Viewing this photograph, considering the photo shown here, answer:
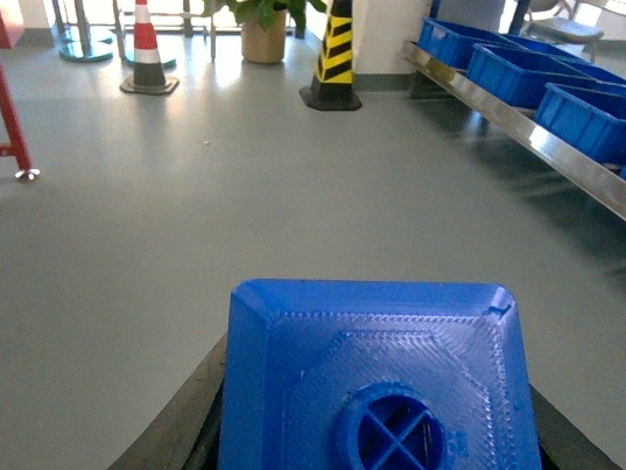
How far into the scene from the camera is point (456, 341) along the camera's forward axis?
0.067m

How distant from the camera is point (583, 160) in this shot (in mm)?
1660

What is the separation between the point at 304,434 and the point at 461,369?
0.077 ft

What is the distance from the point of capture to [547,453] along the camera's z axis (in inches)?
2.53

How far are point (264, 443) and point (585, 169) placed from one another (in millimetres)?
1885

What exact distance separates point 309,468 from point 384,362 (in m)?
0.017

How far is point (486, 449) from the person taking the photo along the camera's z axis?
0.063m

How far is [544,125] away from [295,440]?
206.4 cm

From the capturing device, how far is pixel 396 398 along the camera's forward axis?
63 mm

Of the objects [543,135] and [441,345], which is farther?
[543,135]

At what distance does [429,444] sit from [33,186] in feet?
6.840

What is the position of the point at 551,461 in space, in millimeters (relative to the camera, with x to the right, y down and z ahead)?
(32, 31, 63)

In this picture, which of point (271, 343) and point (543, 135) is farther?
point (543, 135)

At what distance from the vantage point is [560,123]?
70.27 inches

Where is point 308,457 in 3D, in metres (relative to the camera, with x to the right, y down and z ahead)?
(-0.001, 0.029, 0.062)

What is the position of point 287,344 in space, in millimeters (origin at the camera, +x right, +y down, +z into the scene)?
(-4, 15, 65)

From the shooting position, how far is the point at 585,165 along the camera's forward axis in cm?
165.1

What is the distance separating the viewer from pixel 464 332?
6.7 centimetres

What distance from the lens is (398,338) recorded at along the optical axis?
0.066 meters

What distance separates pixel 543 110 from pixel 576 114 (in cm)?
15.3
